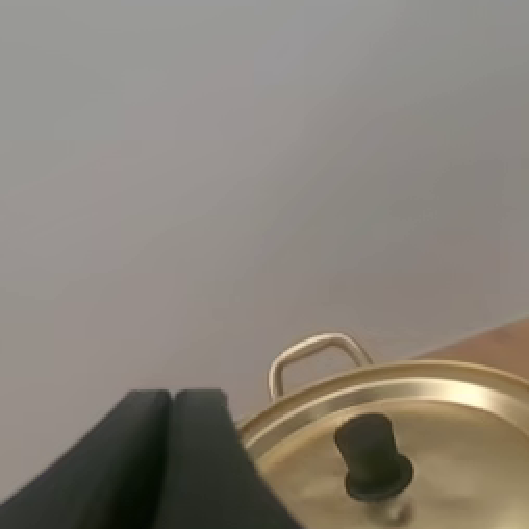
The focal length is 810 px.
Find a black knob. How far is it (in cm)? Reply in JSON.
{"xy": [382, 473], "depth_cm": 31.0}
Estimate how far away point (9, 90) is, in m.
0.442
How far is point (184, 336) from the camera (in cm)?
51.1
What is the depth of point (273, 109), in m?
0.472
